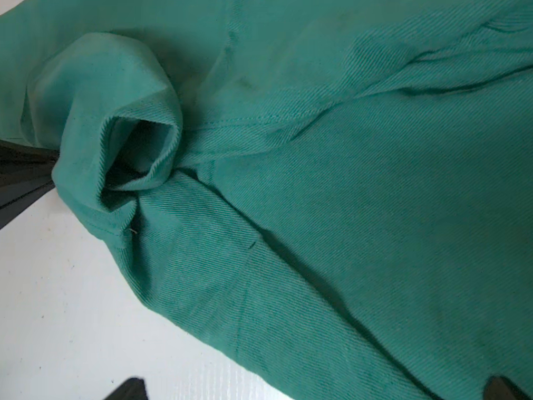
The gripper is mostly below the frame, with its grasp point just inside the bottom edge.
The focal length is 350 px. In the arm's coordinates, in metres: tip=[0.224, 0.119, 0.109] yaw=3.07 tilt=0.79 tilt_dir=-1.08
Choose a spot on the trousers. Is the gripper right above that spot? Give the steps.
Trousers: pixel (481, 151)
Going straight down, the gripper lands at: (396, 336)
Offset right in the picture ≈ 0.044 m
Offset up in the picture ≈ 0.082 m
Picture right, in the arm's axes = (cos(yaw), sin(yaw)) = (cos(3.07), sin(3.07)) = (-0.997, 0.072)
Picture up, in the arm's axes = (-sin(yaw), cos(yaw)) = (-0.072, -0.997)
Move = offset right × picture right + offset up × picture up = 0.044 × (-0.997, 0.072) + 0.082 × (-0.072, -0.997) = (-0.050, -0.079) m
New position = tip + move = (0.224, 0.119) + (-0.050, -0.079) = (0.174, 0.040) m
Length of the move = √((-0.050)² + (-0.079)²) = 0.093 m
Lined up (within 0.02 m)? 0.093 ≥ 0.02, so no
